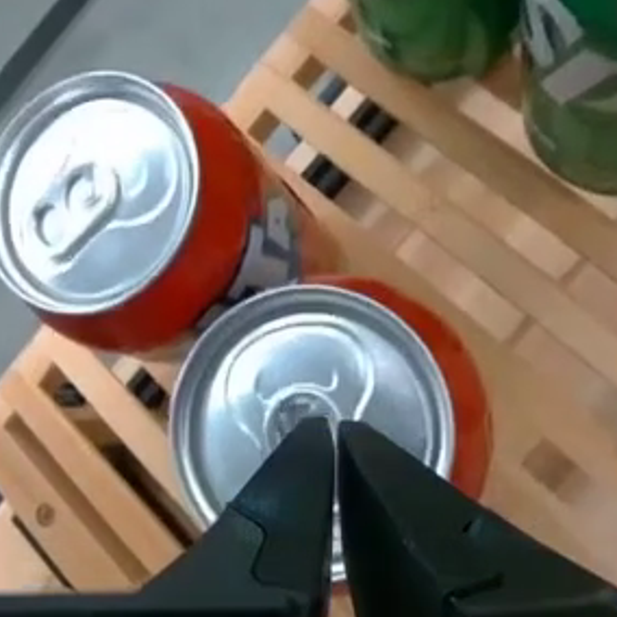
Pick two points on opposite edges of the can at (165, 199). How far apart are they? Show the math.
Real size ≈ 5.9 cm
Endpoints: (35, 311), (241, 135)
Size in the image = √((241 - 35)² + (311 - 135)²) = 271 px
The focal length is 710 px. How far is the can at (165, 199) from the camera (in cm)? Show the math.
Distance = focal length · real size / size in the image = 710 · 5.9 / 271 = 15.5 cm
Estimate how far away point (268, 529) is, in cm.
6.9
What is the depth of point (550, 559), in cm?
6.3
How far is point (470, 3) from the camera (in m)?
0.198
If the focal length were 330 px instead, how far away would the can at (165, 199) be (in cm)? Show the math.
Distance = focal length · real size / size in the image = 330 · 5.9 / 271 = 7.2 cm
